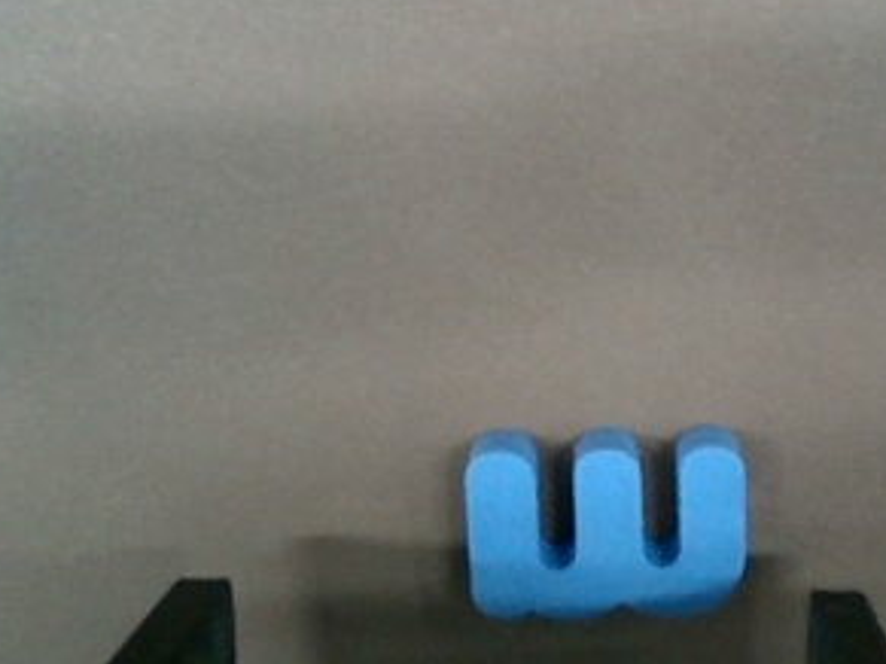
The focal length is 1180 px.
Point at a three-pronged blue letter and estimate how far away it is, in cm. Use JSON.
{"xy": [607, 525], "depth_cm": 15.5}
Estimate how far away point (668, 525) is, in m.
0.162
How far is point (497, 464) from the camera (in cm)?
15.4
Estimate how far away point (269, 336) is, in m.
0.157
